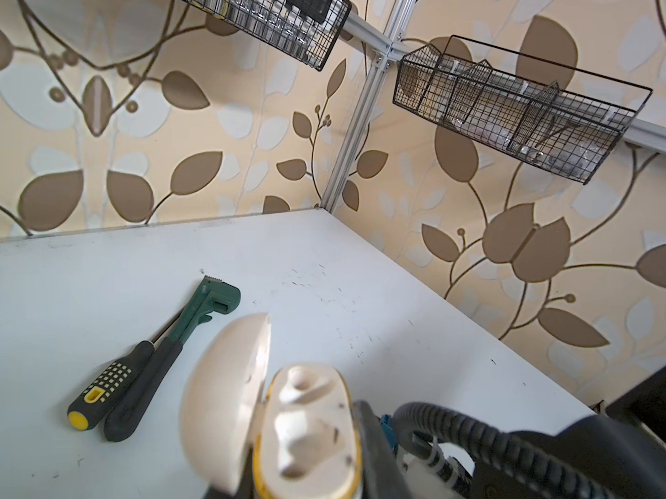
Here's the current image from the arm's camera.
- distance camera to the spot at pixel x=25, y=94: 34.7 cm
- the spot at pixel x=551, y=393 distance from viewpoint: 59.3 cm
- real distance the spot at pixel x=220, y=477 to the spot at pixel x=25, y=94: 49.9 cm
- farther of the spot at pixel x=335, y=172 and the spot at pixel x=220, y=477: The spot at pixel x=335, y=172
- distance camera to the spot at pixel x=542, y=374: 63.2 cm
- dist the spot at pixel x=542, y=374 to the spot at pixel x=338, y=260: 43.4 cm
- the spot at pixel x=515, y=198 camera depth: 68.3 cm
